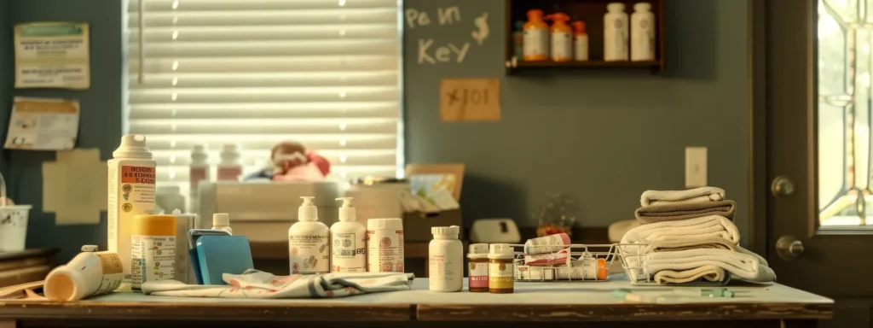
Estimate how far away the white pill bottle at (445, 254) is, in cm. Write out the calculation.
Edges: (446, 226), (446, 292)
Physical size ~ 11.0 cm
Size in pixels = 292 - 226 = 66 px
Focal length ~ 860 px
Distance from the camera = focal length * physical size / size in pixels = 860 * 11.0 / 66 = 143.3 cm
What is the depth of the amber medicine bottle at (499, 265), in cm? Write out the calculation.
Edges: (501, 243), (501, 293)
Physical size ~ 8.1 cm
Size in pixels = 293 - 243 = 50 px
Distance from the camera = focal length * physical size / size in pixels = 860 * 8.1 / 50 = 139.3 cm
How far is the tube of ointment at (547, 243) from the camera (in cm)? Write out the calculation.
Edges: (523, 248), (570, 239)
Physical size ~ 9.0 cm
Size in pixels = sqrt((570 - 523)**2 + (248 - 239)**2) = 48 px
Distance from the camera = focal length * physical size / size in pixels = 860 * 9.0 / 48 = 161.2 cm
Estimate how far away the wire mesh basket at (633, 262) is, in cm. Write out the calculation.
Edges: (634, 243), (634, 284)
Physical size ~ 7.3 cm
Size in pixels = 284 - 243 = 41 px
Distance from the camera = focal length * physical size / size in pixels = 860 * 7.3 / 41 = 153.1 cm
